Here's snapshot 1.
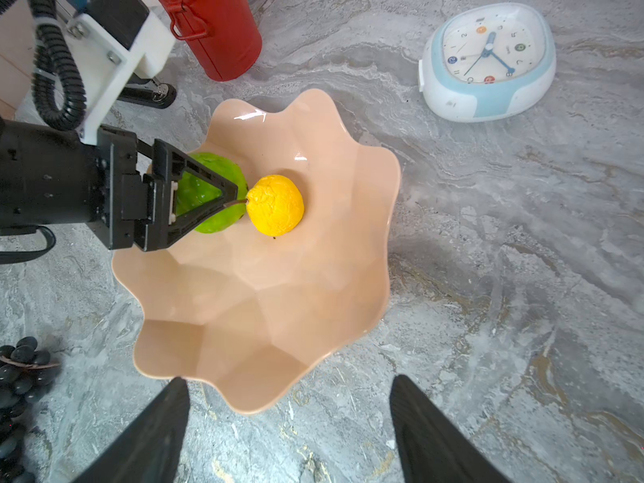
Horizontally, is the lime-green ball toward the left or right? Left
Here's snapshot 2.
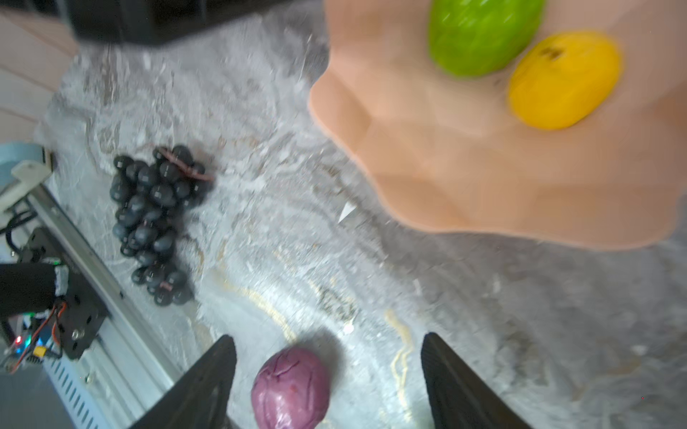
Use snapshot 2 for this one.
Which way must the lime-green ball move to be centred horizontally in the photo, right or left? Left
